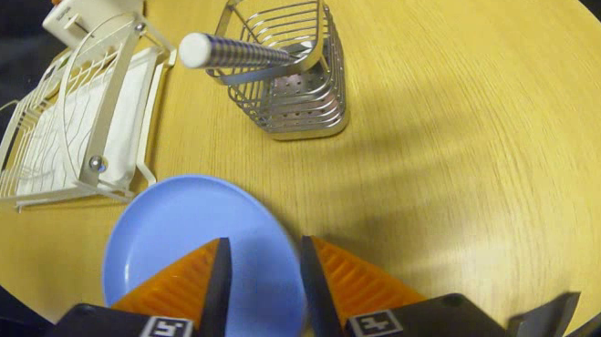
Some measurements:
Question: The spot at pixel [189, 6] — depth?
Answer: 40.6 centimeters

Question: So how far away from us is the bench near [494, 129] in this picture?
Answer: 18.3 centimeters

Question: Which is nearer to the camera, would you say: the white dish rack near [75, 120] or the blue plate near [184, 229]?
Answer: The blue plate

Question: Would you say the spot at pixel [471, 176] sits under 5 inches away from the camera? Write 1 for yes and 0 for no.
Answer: 0

